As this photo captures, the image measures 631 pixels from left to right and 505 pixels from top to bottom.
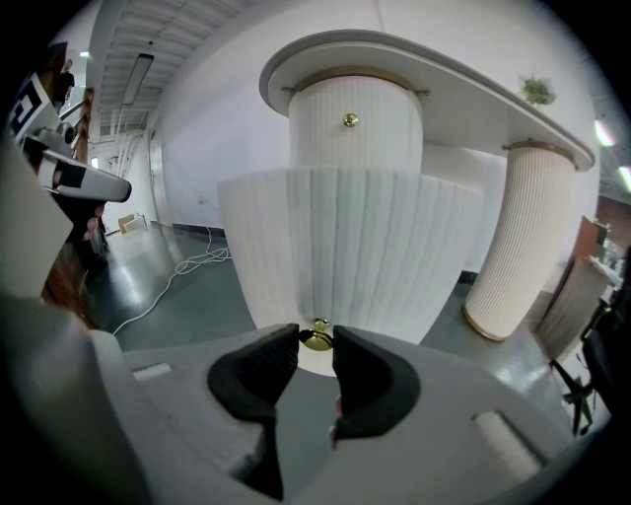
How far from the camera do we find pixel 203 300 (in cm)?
67.2

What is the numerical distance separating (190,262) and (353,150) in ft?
4.259

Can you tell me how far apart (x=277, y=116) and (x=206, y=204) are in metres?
1.160

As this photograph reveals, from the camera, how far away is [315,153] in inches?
11.21

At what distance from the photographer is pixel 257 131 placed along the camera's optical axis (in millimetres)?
847

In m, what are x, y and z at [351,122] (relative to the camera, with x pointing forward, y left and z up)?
(0.220, -0.066, 0.240)

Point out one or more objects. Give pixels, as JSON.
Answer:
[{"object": "brass knob", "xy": [316, 336]}]

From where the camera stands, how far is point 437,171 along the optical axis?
0.590m

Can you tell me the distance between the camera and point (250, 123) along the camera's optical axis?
2.745 feet

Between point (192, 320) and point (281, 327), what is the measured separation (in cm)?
76.5

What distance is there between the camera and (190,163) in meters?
1.236

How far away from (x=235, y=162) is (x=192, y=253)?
875mm

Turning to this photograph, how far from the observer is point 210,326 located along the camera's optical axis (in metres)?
0.543

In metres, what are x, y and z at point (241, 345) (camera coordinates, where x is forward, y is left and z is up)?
(0.069, 0.040, -0.050)

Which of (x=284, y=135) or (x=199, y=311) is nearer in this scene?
(x=199, y=311)

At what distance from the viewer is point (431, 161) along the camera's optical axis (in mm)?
585

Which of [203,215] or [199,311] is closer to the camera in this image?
[199,311]

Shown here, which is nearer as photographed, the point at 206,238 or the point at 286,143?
the point at 286,143
